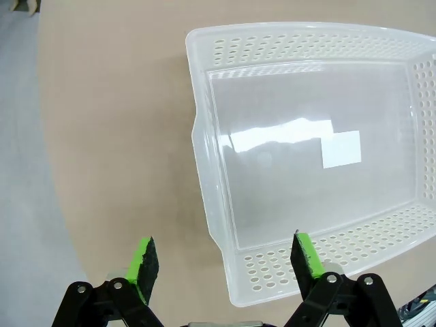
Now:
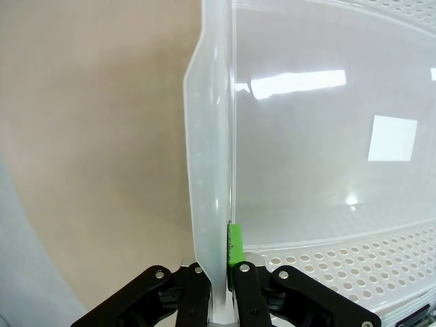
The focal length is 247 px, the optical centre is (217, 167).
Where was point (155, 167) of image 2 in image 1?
[184, 191]
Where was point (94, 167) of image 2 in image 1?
[137, 190]
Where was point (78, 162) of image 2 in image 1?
[124, 186]
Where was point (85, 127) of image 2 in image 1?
[134, 160]
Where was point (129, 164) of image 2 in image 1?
[165, 189]
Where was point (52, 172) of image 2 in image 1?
[100, 193]
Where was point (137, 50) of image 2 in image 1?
[176, 110]
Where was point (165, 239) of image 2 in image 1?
[186, 247]
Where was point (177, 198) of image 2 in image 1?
[198, 214]
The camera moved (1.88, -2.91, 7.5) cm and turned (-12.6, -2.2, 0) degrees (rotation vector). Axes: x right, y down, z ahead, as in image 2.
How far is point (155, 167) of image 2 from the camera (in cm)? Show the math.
In image 1: (184, 191)
Lens distortion: small
Corrected for the turn = (184, 191) rotated by (12.6, 2.2, 0) degrees = (194, 136)
Disparity in x = 194 - 155 = 39 px
Pixels from centre = 194 - 217 = -23 px
Depth = (focal length * move right - pixels from centre * move ahead) / disparity = (247 * 1.88 - (-23) * 7.5) / 39 = (464.36 - (-172.5)) / 39 = 636.86 / 39 = 16.3 cm
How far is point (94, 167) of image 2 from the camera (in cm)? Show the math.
In image 1: (137, 190)
Lens distortion: too large to triangulate
Depth: about 16.3 cm
